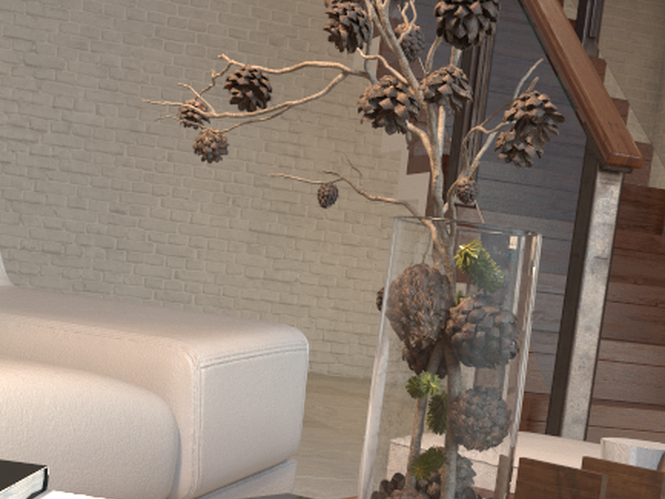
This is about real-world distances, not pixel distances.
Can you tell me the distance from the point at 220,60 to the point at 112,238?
1.33 metres

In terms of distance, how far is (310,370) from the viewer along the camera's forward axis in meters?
9.17

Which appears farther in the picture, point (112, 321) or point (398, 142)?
point (398, 142)

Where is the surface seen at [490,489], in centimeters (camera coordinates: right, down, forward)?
(12, 18, 101)

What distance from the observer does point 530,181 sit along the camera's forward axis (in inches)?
166

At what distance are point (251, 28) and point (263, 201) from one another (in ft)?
3.55

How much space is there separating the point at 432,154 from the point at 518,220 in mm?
3252

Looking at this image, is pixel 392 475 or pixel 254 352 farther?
pixel 254 352

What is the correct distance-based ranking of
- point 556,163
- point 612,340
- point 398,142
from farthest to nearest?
point 398,142 > point 612,340 > point 556,163

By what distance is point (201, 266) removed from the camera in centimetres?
895

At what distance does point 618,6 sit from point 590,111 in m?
2.09

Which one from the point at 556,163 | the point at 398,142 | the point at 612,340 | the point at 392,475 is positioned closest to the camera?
the point at 392,475

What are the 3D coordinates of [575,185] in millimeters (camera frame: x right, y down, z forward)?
(696, -179, 3925)

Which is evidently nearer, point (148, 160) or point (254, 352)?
point (254, 352)

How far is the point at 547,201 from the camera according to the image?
4.08 meters

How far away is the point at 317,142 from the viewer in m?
9.18

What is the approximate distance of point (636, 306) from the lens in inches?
180

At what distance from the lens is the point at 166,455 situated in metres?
2.20

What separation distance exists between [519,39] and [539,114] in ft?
11.9

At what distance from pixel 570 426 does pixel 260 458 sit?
5.00 ft

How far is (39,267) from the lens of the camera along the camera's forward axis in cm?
865

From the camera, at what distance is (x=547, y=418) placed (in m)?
3.79

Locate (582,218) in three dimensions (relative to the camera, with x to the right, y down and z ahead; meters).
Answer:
(0.69, -0.08, 3.77)
